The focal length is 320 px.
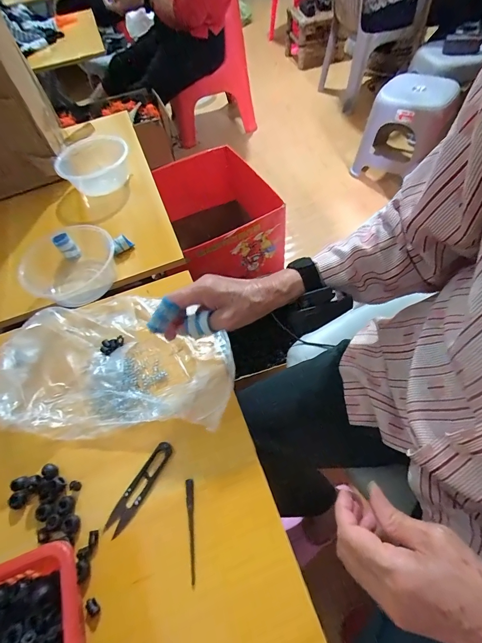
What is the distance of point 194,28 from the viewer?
3.969 ft

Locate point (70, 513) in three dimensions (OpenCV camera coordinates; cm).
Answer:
(-18.6, 21.0, 34.4)

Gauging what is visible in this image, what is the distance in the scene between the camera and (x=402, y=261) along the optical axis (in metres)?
0.343

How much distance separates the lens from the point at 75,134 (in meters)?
0.725

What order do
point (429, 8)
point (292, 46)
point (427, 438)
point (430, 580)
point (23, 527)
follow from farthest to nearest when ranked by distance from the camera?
point (292, 46), point (429, 8), point (23, 527), point (427, 438), point (430, 580)

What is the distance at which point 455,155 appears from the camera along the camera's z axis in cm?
24.2

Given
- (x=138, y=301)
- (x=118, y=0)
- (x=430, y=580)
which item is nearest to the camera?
(x=430, y=580)

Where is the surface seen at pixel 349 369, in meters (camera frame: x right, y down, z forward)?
(0.144, 0.064, 0.420)

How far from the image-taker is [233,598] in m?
0.293

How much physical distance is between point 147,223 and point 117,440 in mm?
471

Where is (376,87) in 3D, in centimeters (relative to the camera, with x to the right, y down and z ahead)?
(77.3, -133.6, 180.2)

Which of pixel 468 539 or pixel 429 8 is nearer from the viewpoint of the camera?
pixel 468 539

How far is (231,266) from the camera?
862 millimetres

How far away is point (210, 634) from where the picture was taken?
282mm

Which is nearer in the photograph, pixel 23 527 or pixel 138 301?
pixel 23 527

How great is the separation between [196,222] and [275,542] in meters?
1.013

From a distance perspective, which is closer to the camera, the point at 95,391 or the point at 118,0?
the point at 95,391

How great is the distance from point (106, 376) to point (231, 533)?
238 millimetres

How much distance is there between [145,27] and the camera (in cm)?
167.5

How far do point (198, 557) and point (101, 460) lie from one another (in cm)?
15.3

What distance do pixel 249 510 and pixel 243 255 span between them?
63.7 centimetres

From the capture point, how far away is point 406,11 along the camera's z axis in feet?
4.402

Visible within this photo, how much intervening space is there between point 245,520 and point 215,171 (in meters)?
0.994
